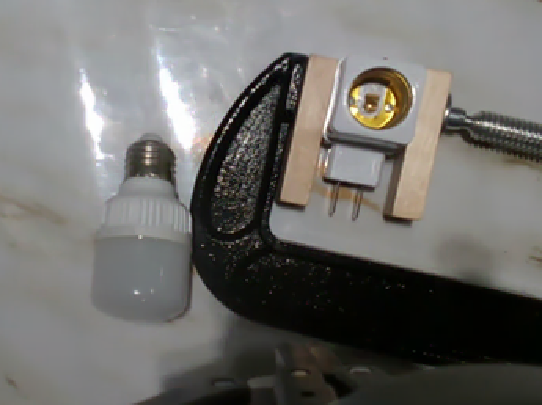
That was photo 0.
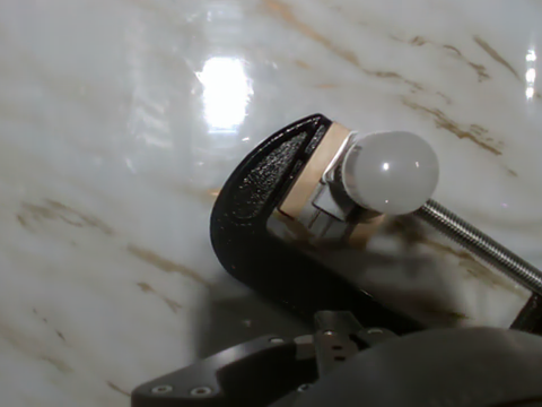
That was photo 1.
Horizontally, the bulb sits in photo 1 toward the right.
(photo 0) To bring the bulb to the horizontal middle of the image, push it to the right.
